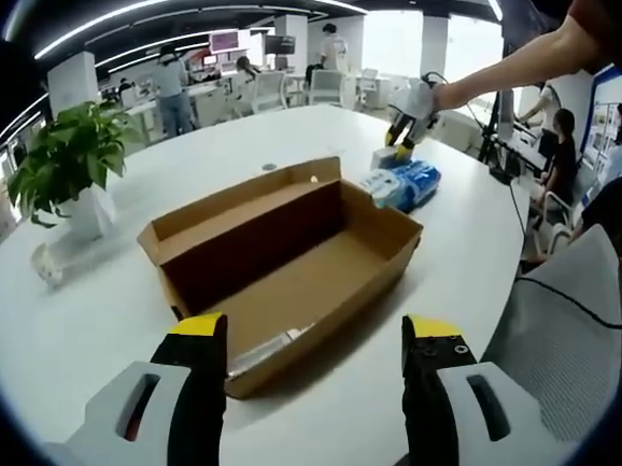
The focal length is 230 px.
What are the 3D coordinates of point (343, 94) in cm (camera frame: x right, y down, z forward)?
(49.2, -204.2, 291.2)

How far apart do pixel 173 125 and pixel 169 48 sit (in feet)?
3.18

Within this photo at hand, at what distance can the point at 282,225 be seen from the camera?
31.8cm

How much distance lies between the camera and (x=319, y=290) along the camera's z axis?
0.994 feet

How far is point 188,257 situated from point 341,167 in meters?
0.45

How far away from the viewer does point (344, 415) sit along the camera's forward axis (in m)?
0.18

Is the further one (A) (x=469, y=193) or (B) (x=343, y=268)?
(A) (x=469, y=193)

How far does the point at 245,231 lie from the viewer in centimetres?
28.0

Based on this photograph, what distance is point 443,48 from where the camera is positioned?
2.97 meters

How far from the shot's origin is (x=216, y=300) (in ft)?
0.93

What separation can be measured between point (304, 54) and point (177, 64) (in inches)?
185.08

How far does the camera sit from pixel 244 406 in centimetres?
18.8

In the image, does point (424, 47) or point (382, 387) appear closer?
point (382, 387)

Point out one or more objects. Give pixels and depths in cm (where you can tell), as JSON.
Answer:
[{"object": "small clear tube", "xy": [267, 349]}, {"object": "potted green plant", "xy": [62, 171]}, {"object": "brown shoe box", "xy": [278, 263], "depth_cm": 33.6}]

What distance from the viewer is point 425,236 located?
0.39m

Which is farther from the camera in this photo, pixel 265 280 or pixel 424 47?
pixel 424 47

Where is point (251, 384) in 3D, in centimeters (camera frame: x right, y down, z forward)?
(-5.6, 14.6, 17.8)

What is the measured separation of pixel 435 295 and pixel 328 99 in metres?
3.11
